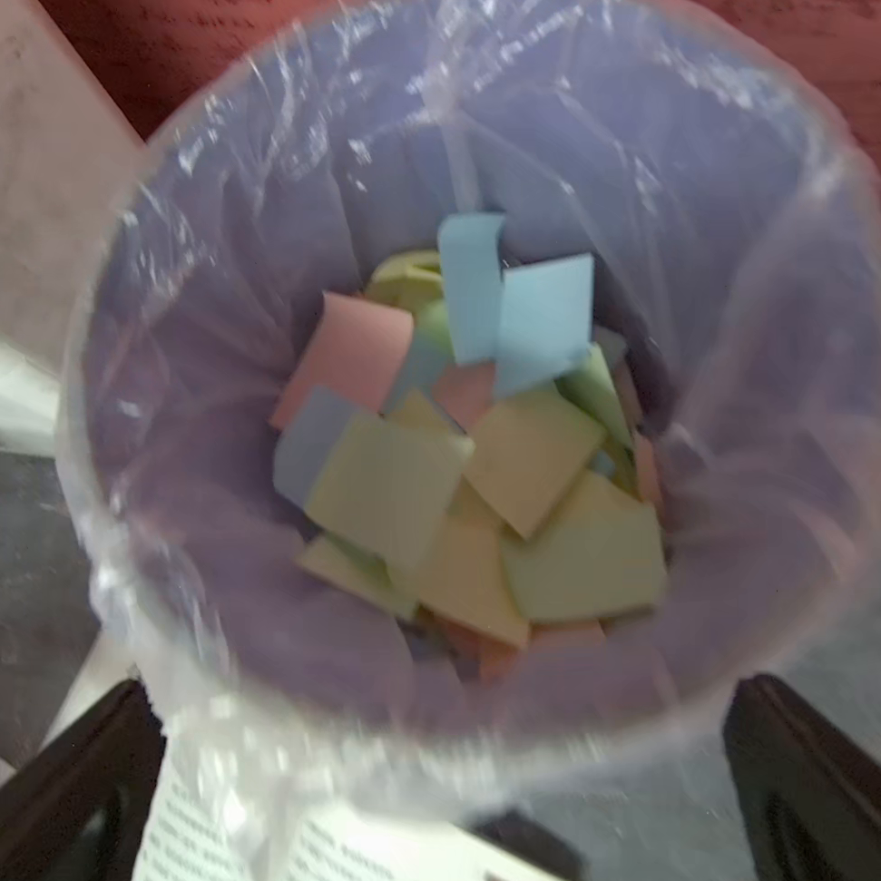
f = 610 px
1. Do the jaws appear to the left of the blue sticky note located at column 469, row 231?
Options: Yes | No
Yes
2. Are my jaws positioned on the left of the pink sticky note located at column 360, row 341?
Options: No | Yes
No
3. Would the fingertips undershoot the level of the pink sticky note located at column 360, row 341 were the gripper moved 6.1 in forward along its axis?
Options: No | Yes
Yes
